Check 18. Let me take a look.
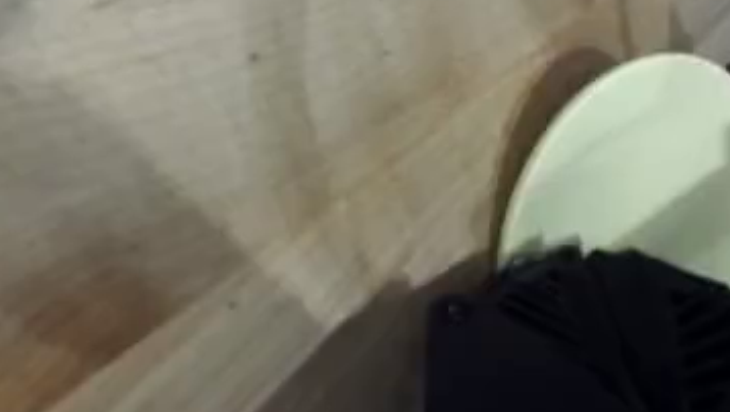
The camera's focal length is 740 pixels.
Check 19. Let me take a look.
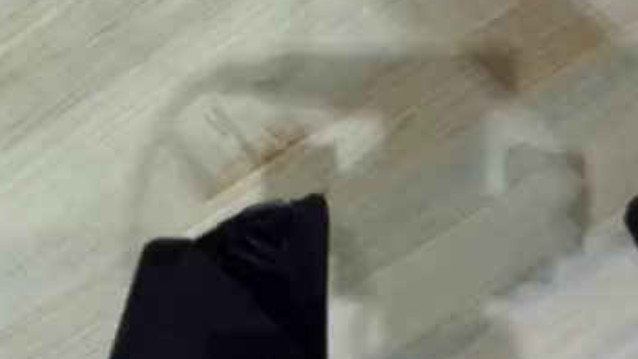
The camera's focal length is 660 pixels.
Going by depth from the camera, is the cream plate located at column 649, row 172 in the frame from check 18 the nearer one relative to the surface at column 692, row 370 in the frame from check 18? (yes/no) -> No
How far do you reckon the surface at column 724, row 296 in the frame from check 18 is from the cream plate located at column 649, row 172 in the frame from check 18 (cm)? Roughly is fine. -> About 5 centimetres
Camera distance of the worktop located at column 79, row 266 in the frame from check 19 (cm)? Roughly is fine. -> About 41 centimetres
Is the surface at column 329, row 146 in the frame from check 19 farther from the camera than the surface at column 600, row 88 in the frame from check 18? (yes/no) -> Yes
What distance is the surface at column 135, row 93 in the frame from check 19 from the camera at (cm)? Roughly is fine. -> About 40 centimetres
